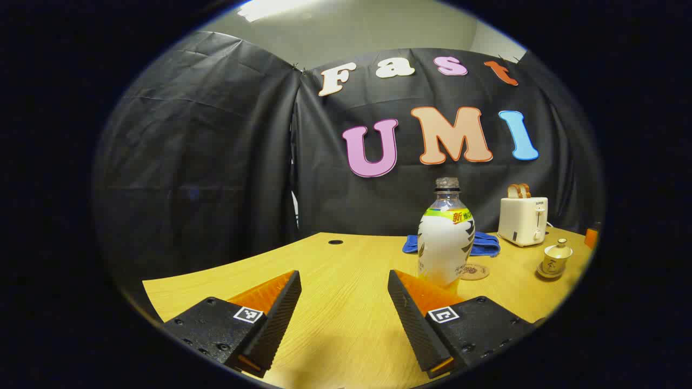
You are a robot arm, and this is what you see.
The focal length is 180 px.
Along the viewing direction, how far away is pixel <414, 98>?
about 26.1 in
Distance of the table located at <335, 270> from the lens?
about 16.0 in
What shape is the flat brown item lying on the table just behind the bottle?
It looks round, like a disc.
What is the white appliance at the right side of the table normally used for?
It is normally used for toasting slices of bread.
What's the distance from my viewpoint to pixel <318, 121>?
about 33.2 in
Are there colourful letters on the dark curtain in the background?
Yes, there are.
